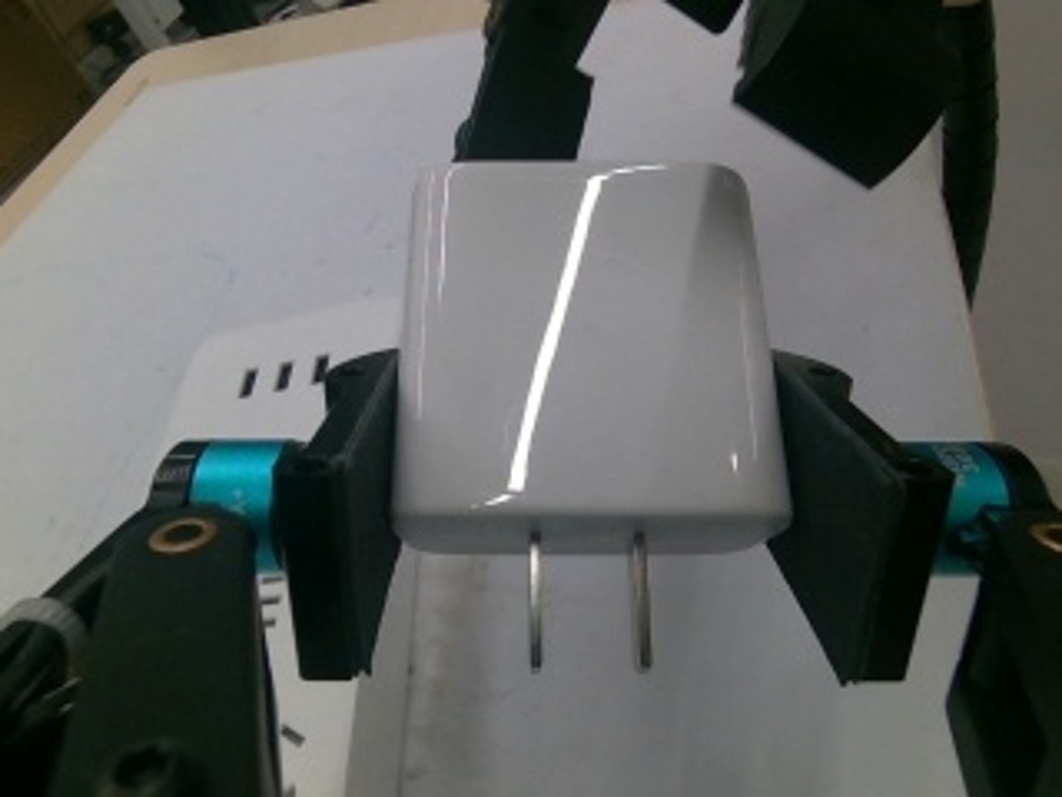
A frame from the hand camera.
### Can the hand, opened 3 centimetres, get around the white plug adapter?
no

### Depth estimate for the white power strip, please. [cm] Number only.
25.4

### Give me the range from the camera to the white plug adapter. [cm] Number only.
8.9

